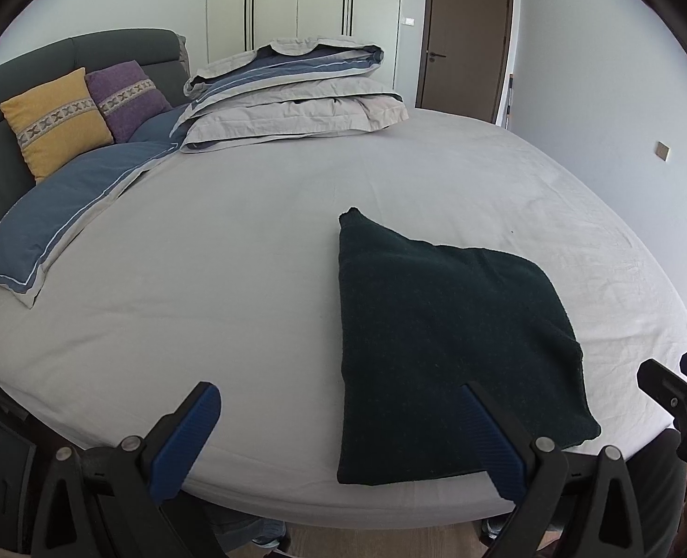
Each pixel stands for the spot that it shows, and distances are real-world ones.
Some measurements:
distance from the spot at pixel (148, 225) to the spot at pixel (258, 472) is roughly 453 mm
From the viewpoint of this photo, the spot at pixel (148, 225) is 420 mm away.
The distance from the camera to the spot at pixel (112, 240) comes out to 392 mm.
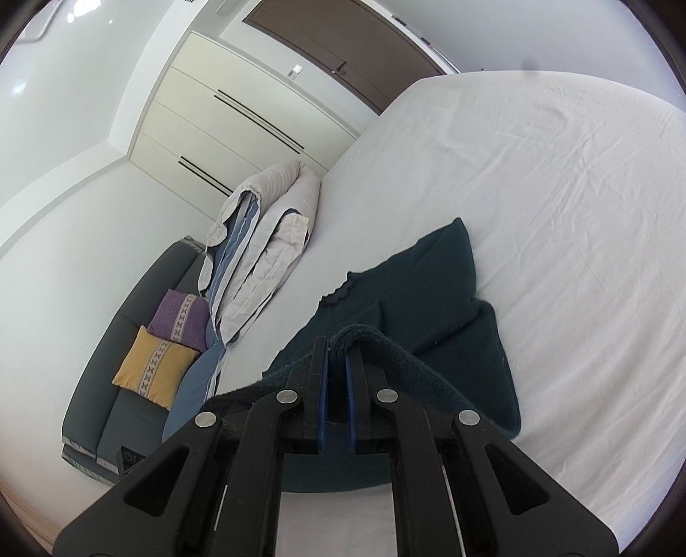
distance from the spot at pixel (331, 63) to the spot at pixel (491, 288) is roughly 2881 mm
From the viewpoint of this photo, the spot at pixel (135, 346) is 1209 mm away.
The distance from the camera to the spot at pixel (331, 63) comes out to 2089 mm.
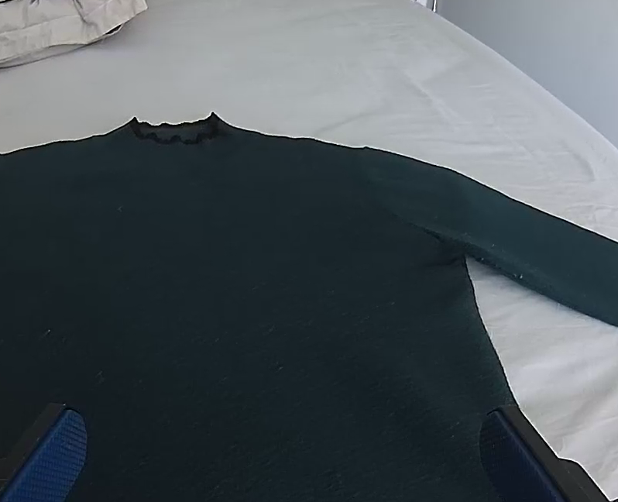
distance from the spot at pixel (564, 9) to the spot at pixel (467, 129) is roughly 1406 mm
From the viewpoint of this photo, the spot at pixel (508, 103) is 894 mm away.
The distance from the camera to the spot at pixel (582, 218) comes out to 606 mm.
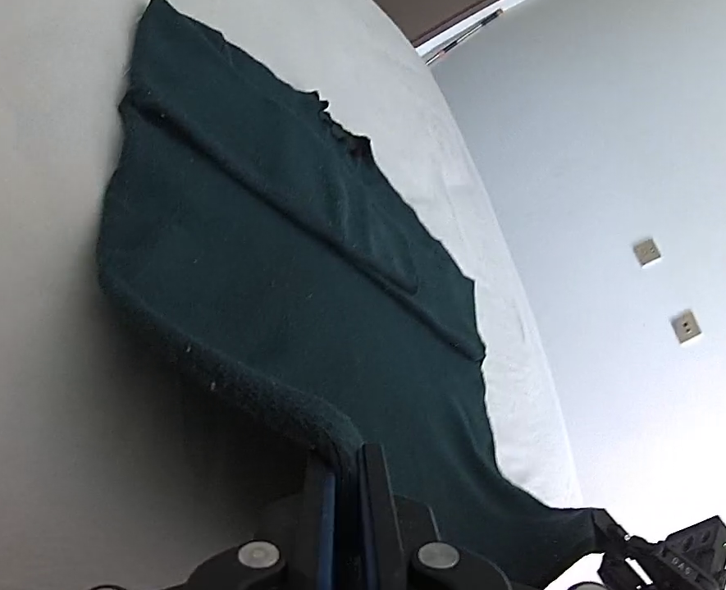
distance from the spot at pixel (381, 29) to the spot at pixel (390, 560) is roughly 1438 mm
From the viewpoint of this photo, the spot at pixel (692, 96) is 1745 mm away.
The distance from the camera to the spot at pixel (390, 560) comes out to 77 mm.
